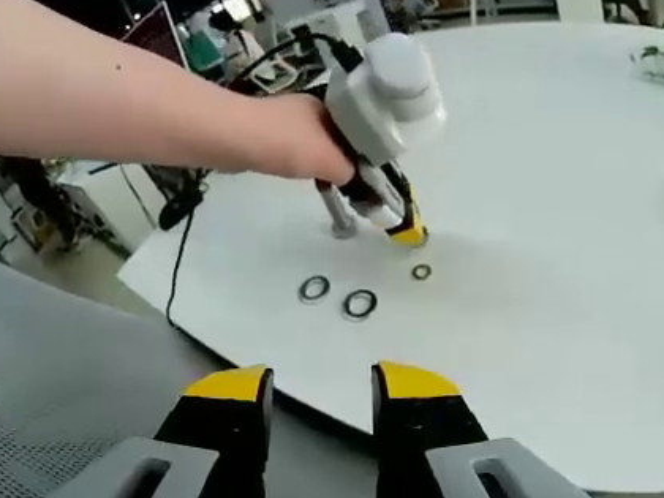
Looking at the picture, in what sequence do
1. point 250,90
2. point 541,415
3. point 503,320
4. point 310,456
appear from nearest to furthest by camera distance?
1. point 541,415
2. point 310,456
3. point 503,320
4. point 250,90

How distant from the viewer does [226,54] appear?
194.2 centimetres

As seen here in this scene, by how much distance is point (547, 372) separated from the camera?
0.680 feet

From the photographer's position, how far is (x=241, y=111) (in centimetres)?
18.5

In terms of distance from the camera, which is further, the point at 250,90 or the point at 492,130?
the point at 250,90

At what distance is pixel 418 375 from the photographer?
101 millimetres

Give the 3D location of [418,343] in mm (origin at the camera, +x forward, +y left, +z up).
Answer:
(275, -75, -82)

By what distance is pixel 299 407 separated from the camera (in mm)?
274

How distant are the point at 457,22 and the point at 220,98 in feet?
15.49

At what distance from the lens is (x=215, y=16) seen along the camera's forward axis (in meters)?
1.93

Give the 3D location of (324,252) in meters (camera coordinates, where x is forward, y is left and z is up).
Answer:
(0.402, 0.008, -0.004)

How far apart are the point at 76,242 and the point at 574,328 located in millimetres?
4247

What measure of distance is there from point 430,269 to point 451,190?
0.12 m

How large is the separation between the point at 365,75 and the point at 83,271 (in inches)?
137.27

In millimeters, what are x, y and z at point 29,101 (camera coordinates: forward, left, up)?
(100, 147, 68)

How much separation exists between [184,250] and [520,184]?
0.52 metres

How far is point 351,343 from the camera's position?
300 mm

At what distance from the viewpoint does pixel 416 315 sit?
0.29m

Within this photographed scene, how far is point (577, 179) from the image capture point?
0.32 meters

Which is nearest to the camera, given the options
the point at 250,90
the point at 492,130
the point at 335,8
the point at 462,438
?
the point at 462,438

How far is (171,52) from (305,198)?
54.1cm

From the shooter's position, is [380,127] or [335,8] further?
[335,8]

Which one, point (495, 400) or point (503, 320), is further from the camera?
point (503, 320)
